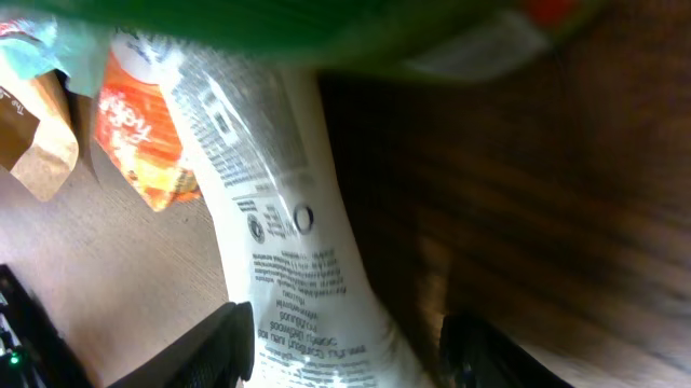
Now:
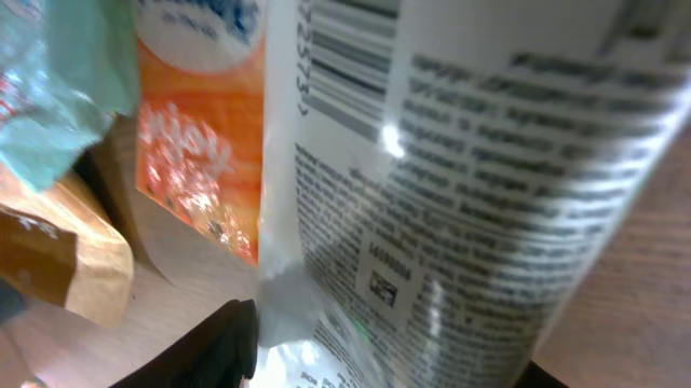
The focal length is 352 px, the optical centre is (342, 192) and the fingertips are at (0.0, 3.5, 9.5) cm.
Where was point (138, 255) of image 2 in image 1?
[83, 156]
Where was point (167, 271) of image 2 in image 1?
[101, 177]
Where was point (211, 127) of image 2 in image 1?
[140, 112]
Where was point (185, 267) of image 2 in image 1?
[114, 180]
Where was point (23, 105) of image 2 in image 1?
[29, 34]
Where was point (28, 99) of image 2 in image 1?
[34, 34]
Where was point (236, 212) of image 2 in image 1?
[147, 168]
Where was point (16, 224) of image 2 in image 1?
out of view
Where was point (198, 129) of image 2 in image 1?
[133, 111]
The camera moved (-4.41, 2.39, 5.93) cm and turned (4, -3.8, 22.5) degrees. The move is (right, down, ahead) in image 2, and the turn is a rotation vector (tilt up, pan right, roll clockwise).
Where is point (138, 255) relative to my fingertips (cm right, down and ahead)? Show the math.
Match in image 1: (83, 156)
Lens distortion: small
Corrected for the turn = (83, 156) rotated by (-4, 3.8, -22.5) degrees = (126, 274)
Parallax in y = 274 − 255 = 19 px
Pixels from centre = 274 − 192 = 82 px
Depth = (focal length × move down − pixels from centre × move ahead) / parallax = (352 × 2.39 − 82 × 5.93) / 19 = (841.28 − 486.26) / 19 = 355.02 / 19 = 18.7 cm
Right of the camera = (x − centre x) × depth / focal length = (138 − 342) × 18.7 / 352 = -10.8 cm
Down from the camera = (y − centre y) × depth / focal length = (255 − 192) × 18.7 / 352 = 3.3 cm
Offset = (right, down, depth) − fingertips = (-10.8, 3.3, 18.7) − (0.0, 3.5, 9.5) = (-10.8, -0.2, 9.2) cm
Would closing now pinch that exact spot? no
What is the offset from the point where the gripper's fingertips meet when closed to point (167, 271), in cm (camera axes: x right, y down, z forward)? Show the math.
Match in image 1: (101, 177)
Lens distortion: small, but there's too little parallax to triangulate reliably
Depth ≈ 18.4 cm
Right of the camera = (x − centre x) × depth / focal length = (167 − 342) × 18.4 / 352 = -9.1 cm
Down from the camera = (y − centre y) × depth / focal length = (271 − 192) × 18.4 / 352 = 4.1 cm
Offset = (right, down, depth) − fingertips = (-9.1, 4.1, 18.4) − (0.0, 3.5, 9.5) = (-9.1, 0.6, 8.9) cm
Would closing now pinch that exact spot? no
